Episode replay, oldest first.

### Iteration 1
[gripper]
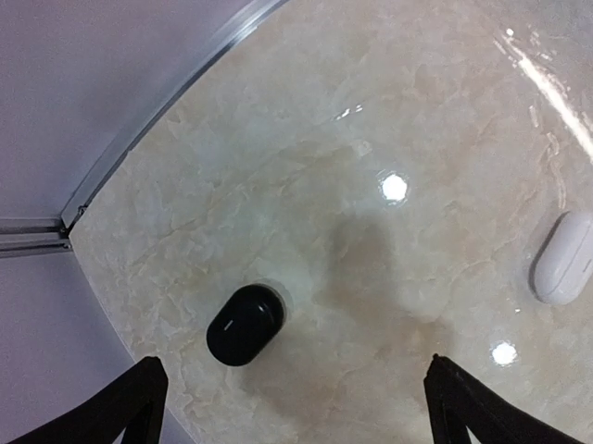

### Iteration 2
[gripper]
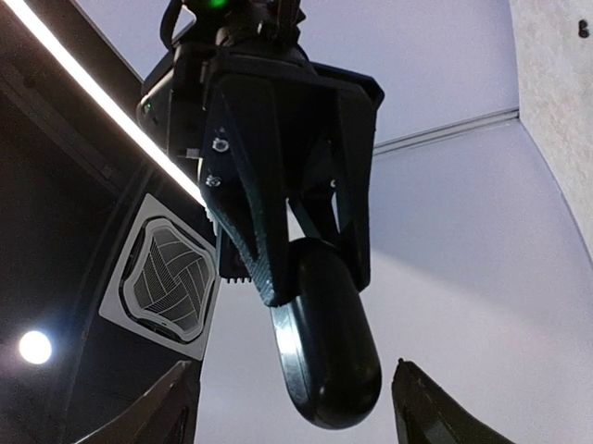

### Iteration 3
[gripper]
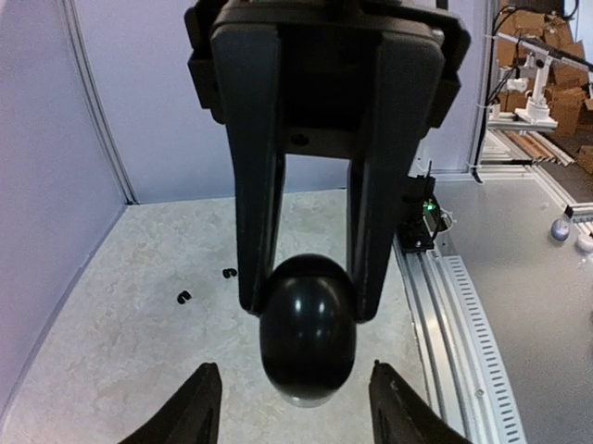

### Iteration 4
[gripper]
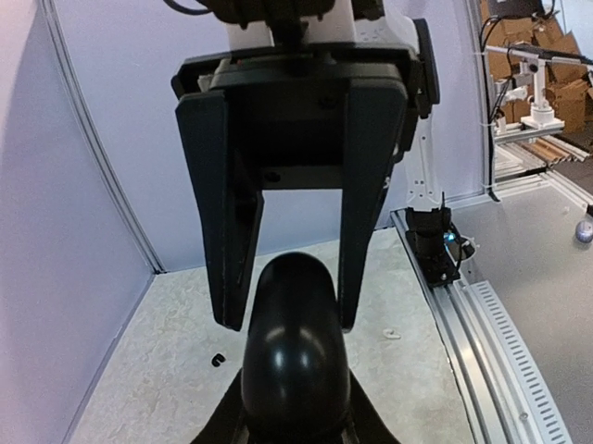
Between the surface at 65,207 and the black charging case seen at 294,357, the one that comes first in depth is the black charging case seen at 294,357.
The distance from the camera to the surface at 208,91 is 10.2 cm.
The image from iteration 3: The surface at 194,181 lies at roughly 86.7 cm from the camera.
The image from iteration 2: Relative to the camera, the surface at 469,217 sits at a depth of 66.1 cm.
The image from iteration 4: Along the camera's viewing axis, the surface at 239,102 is 10.8 cm out.
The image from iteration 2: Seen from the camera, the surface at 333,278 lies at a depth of 9.4 cm.
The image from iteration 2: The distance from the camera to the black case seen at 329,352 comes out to 8.2 cm.
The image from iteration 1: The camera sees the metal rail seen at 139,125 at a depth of 25.3 cm.
